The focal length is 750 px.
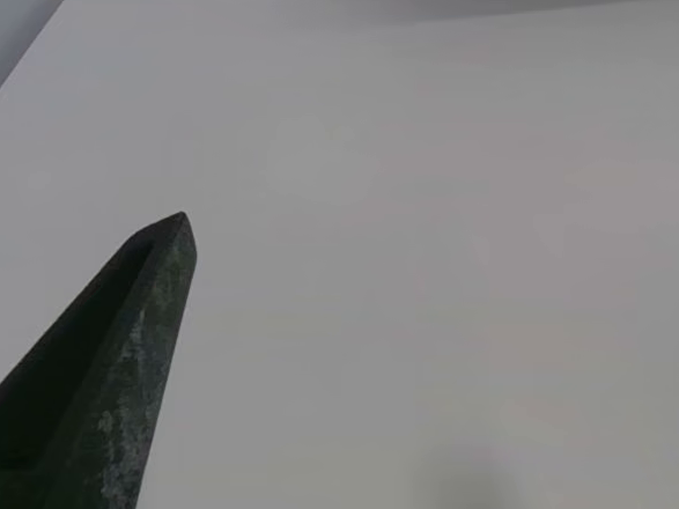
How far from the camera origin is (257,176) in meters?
0.334

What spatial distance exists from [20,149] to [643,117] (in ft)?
0.977

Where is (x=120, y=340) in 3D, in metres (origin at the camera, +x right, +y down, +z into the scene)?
(-0.026, 0.011, 0.094)

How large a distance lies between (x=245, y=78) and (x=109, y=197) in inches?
4.23

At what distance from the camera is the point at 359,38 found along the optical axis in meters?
0.418

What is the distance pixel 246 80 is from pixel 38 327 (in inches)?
7.02

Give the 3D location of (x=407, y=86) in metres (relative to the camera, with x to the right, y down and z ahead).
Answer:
(0.035, -0.084, 0.371)

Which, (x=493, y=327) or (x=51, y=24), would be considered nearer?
(x=493, y=327)

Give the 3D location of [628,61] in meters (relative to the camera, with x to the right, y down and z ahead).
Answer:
(0.144, -0.096, 0.358)

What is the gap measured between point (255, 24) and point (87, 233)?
0.190 meters

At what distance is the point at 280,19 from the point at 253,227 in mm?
195

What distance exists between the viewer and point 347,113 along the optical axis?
0.361m

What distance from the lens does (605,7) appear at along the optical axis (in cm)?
40.3

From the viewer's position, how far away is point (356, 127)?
351 mm

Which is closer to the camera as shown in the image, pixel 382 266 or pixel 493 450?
pixel 493 450

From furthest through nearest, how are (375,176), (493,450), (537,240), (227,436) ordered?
(375,176), (537,240), (227,436), (493,450)

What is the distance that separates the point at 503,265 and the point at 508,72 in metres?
0.141

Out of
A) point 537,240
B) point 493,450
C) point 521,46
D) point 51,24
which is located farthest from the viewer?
point 51,24

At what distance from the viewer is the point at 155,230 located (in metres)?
0.117

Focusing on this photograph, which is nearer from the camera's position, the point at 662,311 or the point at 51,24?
the point at 662,311

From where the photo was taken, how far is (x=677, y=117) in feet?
1.041

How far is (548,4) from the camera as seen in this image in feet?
1.364

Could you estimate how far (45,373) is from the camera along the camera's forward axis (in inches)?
3.52
